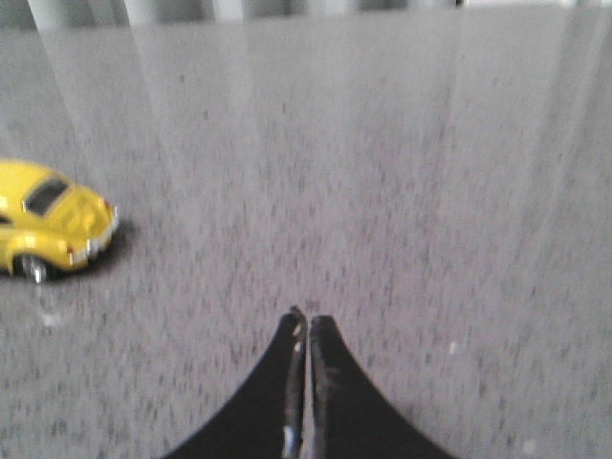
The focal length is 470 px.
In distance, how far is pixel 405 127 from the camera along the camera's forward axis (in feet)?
1.065

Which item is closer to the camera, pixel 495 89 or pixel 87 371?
pixel 87 371

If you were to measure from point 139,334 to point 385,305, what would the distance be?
0.323 feet

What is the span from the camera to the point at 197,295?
7.90 inches

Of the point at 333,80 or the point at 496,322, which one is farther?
the point at 333,80

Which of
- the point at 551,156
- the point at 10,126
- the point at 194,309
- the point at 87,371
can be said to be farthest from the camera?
the point at 10,126

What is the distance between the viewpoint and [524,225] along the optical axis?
22.8 centimetres

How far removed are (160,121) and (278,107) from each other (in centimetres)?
9.0

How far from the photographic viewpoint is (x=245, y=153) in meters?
0.307

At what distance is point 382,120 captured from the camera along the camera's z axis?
33.7 cm

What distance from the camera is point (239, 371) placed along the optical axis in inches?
6.61

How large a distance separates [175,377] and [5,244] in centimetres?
10.1

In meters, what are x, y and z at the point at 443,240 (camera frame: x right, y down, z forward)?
(0.063, 0.010, 0.222)

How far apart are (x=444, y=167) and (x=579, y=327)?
12.5cm

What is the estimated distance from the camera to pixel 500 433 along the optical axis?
14.4cm

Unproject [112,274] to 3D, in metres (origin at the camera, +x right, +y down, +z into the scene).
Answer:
(-0.090, 0.025, 0.215)

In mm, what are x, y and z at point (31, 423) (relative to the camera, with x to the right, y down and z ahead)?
(-92, 67, 156)

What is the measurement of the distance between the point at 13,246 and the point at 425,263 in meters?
0.178

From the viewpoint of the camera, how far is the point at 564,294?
190mm

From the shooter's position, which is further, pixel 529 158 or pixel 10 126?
pixel 10 126

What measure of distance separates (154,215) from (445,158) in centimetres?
17.3

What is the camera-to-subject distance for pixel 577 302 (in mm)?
186

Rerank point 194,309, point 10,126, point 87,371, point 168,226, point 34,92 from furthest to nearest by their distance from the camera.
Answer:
point 34,92 → point 10,126 → point 168,226 → point 194,309 → point 87,371
